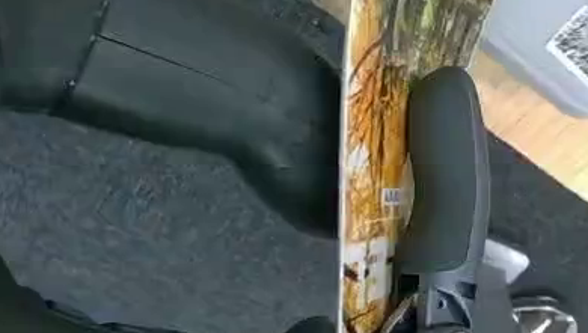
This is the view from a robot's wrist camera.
Q1. Who's farther from the camera here, the surface at [234, 320] or the surface at [172, 189]? Tell me briefly.
A1. the surface at [234, 320]

Q2. How distant is the surface at [55, 130] from the surface at [234, 320]? Tell me briefly.
A2. 0.59 metres or so.

Q3. Quick one: depth of the surface at [83, 303]? Tell me briefly.
A3. Maybe 1.42 metres.

Q4. Tell me the distance from the viewpoint to the surface at [55, 130]. Tell me briefly.
A4. Around 1.13 metres.

Q5. depth from camera for the surface at [522, 207]
Tell me briefly.
A5. Somewhere near 1.33 metres.

Q6. distance camera the surface at [79, 258]
Tell me briefly.
A6. It's 1.33 metres away.

Q7. Less than 0.5 metres between the lens and the surface at [535, 192]?
A7. No

Q8. distance the surface at [522, 207] and the surface at [79, 258]
Tell me briefly.
A8. Best guess: 0.90 metres.

